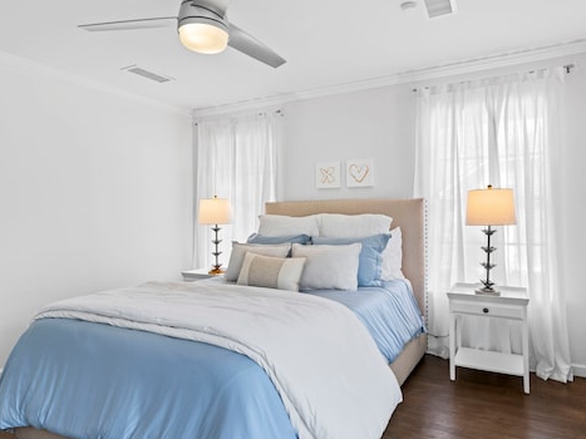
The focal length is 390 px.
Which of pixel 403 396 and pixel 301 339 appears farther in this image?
pixel 403 396

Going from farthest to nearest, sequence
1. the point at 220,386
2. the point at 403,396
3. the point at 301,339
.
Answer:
the point at 403,396
the point at 301,339
the point at 220,386

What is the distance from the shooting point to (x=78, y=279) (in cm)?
394

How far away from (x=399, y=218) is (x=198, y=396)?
2.50m

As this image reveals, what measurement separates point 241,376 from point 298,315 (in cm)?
56

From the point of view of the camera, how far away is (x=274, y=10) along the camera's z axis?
2563 millimetres

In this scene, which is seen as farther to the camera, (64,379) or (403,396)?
(403,396)

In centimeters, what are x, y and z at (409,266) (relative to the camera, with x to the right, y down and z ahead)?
(106, 42, 347)

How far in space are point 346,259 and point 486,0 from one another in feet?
6.38

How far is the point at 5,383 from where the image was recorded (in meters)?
2.21

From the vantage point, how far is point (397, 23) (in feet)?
8.81

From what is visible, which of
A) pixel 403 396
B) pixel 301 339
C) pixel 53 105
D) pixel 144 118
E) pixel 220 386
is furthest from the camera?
pixel 144 118

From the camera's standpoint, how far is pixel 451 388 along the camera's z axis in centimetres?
285

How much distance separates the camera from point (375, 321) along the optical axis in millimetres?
2477

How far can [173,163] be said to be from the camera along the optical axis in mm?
4938

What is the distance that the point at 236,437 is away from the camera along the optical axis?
1.40 meters

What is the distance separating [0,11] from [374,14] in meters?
2.43

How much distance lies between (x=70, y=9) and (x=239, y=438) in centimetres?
274

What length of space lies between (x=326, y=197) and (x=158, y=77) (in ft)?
6.63

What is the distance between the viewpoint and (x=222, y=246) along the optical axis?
4.86 metres

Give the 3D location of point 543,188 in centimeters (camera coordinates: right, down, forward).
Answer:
(203, -25, 300)

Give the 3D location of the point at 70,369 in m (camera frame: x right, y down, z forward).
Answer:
(-1.03, 0.70, 1.97)
